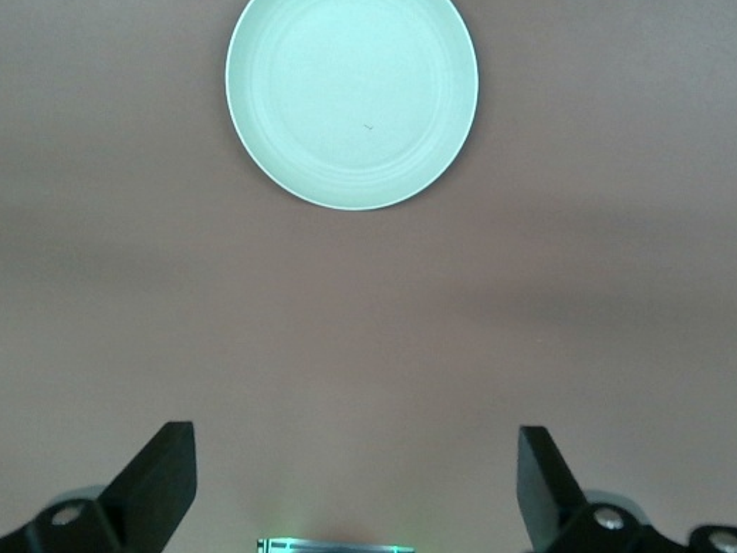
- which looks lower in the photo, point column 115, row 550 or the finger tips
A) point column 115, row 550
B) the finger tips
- A
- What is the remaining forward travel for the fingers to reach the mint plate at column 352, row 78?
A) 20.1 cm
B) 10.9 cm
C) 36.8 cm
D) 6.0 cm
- C
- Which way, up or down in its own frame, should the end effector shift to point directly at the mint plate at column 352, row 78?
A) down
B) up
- B
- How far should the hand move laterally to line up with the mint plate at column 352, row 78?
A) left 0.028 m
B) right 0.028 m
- A
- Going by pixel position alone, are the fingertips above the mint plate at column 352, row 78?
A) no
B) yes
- A
